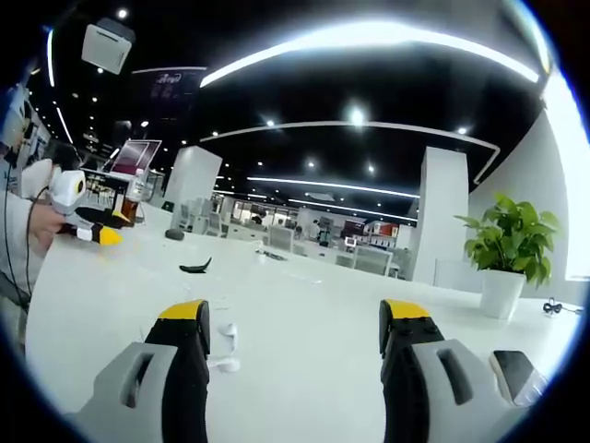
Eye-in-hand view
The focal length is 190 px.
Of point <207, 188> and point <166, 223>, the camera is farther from point <207, 188>.
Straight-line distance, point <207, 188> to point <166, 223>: 3.0 m.
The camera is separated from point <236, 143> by 4.5 m.
